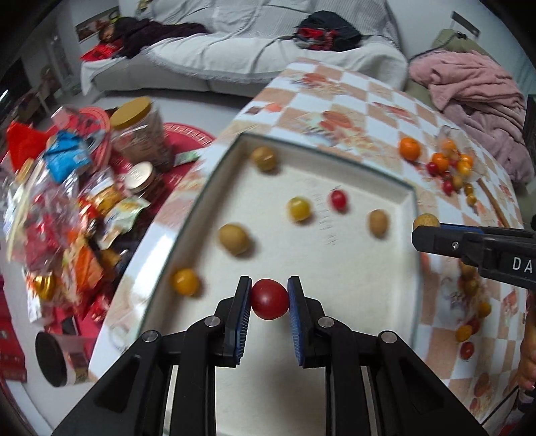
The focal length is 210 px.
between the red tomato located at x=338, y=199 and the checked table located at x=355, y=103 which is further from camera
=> the checked table
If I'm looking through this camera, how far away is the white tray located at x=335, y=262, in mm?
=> 181 mm
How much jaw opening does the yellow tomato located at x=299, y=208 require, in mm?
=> 21 mm
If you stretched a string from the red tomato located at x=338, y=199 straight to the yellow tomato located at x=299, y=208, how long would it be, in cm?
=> 4.4 cm
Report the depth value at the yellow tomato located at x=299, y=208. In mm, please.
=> 183 mm
